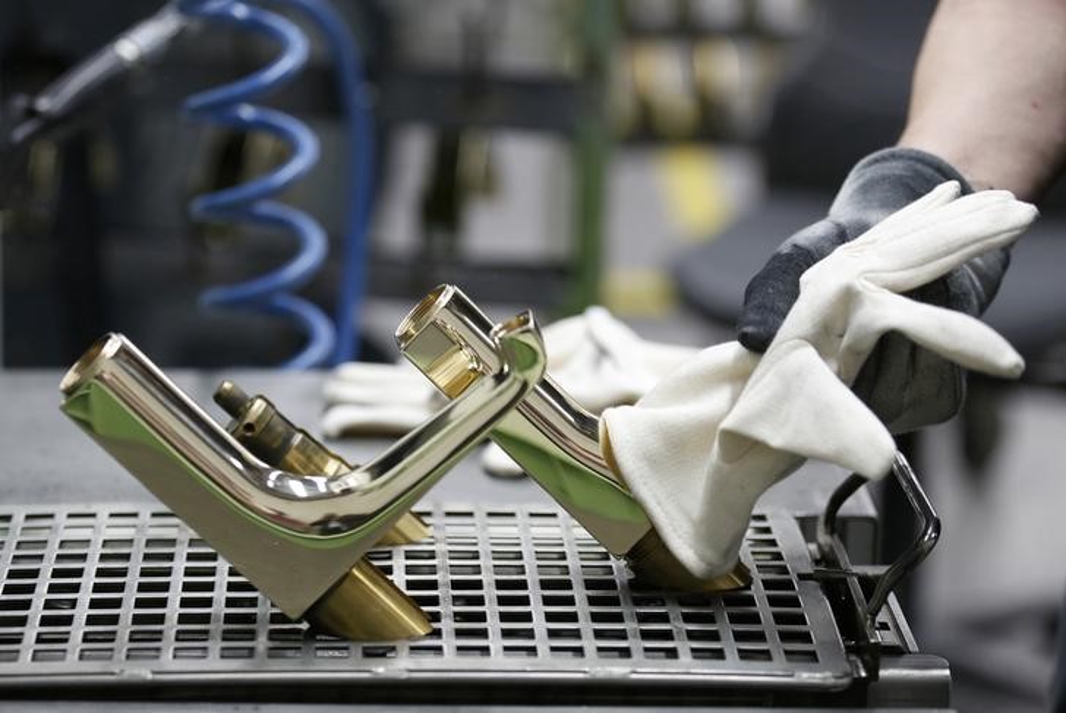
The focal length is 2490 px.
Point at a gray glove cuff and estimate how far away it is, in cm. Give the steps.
Position in the image: (889, 185)
Edges: (829, 208), (948, 163)
Size in the image = √((948 - 829)² + (208 - 163)²) = 127 px
Real size ≈ 5.3 cm
Depth = focal length · real size / size in the image = 2490 · 5.3 / 127 = 103.9 cm
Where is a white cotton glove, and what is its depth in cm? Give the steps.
Position in the image: (807, 378)
Edges: (646, 510), (1021, 202)
Size in the image = √((1021 - 646)² + (510 - 202)²) = 485 px
Real size ≈ 18.1 cm
Depth = focal length · real size / size in the image = 2490 · 18.1 / 485 = 92.9 cm
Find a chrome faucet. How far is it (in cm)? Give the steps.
Position in the image: (289, 498)
Edges: (65, 410), (416, 498)
Size in the image = √((416 - 65)² + (498 - 410)²) = 362 px
Real size ≈ 13.3 cm
Depth = focal length · real size / size in the image = 2490 · 13.3 / 362 = 91.5 cm
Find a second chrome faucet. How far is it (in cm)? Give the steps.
Position in the image: (548, 438)
Edges: (416, 306), (697, 590)
Size in the image = √((697 - 416)² + (590 - 306)²) = 400 px
Real size ≈ 15.4 cm
Depth = focal length · real size / size in the image = 2490 · 15.4 / 400 = 95.9 cm
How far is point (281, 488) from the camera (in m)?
0.916
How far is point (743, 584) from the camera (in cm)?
97.5
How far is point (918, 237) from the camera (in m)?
0.946
